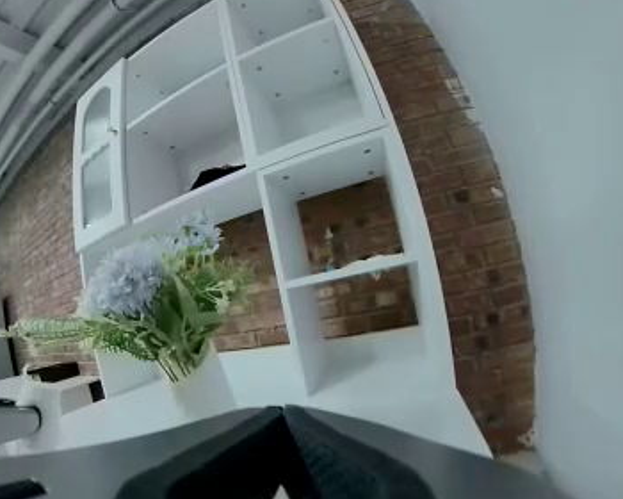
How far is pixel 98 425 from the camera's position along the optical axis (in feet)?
1.455

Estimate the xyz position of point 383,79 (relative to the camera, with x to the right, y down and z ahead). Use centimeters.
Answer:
(23.8, -54.5, 79.5)

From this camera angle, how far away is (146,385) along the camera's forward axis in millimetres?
760

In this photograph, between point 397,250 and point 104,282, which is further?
point 397,250

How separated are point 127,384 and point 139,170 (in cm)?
72.0

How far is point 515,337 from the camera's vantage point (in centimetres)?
63.2

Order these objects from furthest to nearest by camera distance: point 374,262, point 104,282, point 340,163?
1. point 340,163
2. point 374,262
3. point 104,282

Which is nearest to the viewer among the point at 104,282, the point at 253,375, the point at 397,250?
the point at 104,282

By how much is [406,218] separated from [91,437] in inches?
31.39

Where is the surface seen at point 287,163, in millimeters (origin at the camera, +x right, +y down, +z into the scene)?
(-47, -177, 539)

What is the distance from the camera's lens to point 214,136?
34.23 inches

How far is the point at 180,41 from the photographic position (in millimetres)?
730

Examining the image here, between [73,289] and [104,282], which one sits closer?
[104,282]

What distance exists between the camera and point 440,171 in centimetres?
73.0

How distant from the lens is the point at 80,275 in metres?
1.139

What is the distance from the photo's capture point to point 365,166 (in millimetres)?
623

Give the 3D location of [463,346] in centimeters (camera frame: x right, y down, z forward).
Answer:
(42.5, 25.8, 67.1)

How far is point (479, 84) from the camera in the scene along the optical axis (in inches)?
24.86

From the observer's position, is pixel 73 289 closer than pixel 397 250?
No

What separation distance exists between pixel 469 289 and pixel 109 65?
2.153 m

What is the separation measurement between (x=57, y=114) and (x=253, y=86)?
6.340 feet

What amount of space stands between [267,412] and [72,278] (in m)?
1.706

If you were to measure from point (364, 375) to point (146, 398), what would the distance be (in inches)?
24.74
